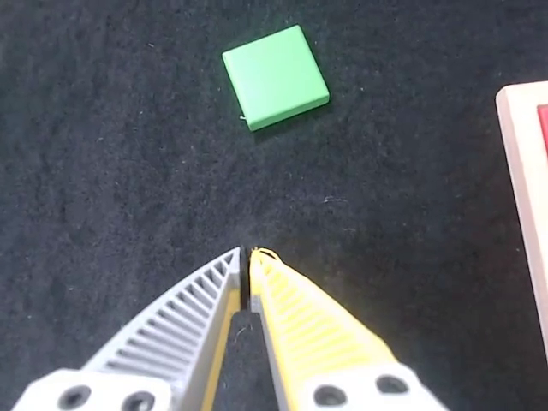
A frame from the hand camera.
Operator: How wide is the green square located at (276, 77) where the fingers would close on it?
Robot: 1.4 in
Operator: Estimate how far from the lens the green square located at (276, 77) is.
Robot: 6.2 in
